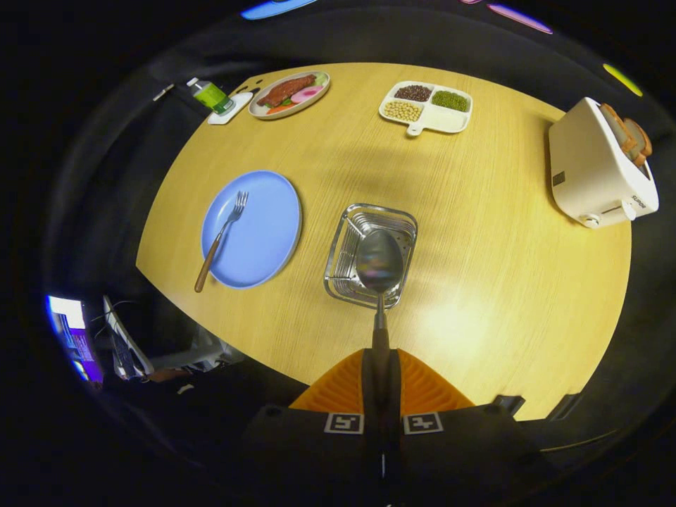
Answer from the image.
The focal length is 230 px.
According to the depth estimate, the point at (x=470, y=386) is 0.225 m from the camera.
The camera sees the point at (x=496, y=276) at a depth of 0.247 m.
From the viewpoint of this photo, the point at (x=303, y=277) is 0.326 m away.
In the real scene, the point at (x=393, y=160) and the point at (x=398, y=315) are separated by 0.259 m, point to point.
